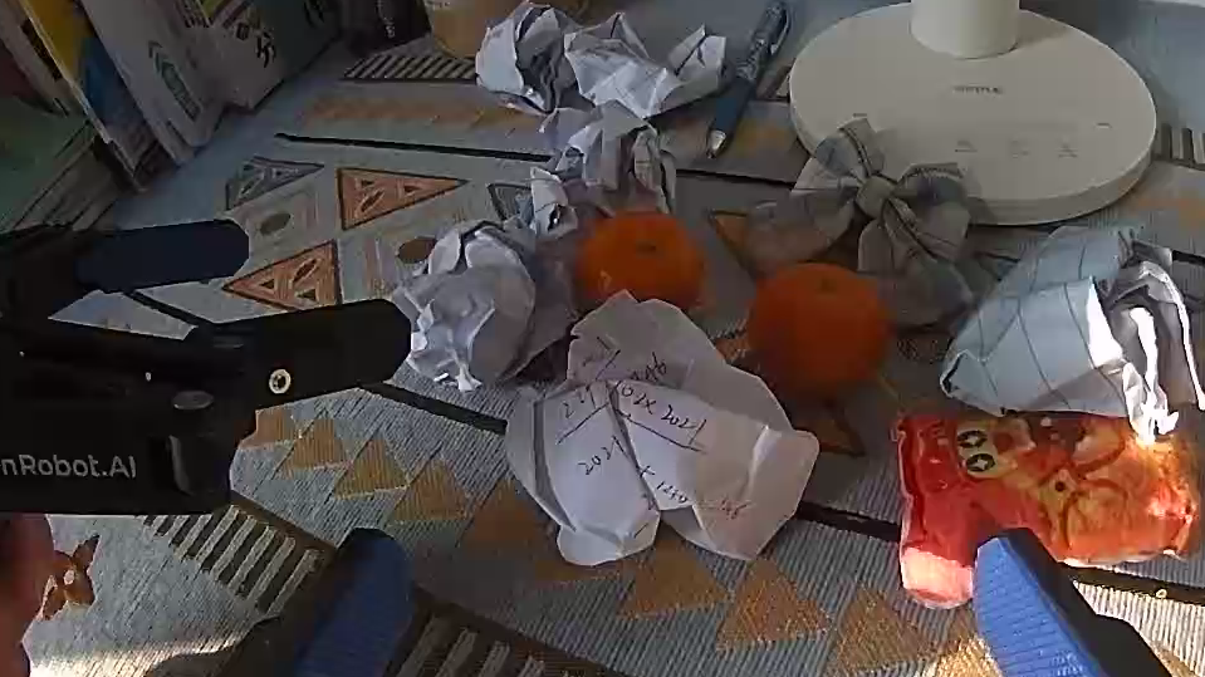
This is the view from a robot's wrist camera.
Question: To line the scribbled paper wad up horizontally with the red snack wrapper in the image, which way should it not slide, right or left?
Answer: left

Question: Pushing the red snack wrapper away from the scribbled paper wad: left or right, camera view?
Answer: right

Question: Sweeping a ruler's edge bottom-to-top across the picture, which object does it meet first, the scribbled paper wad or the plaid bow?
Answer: the scribbled paper wad

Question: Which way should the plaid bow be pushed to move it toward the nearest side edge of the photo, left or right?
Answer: right

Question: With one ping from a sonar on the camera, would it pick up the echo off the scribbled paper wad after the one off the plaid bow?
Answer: no

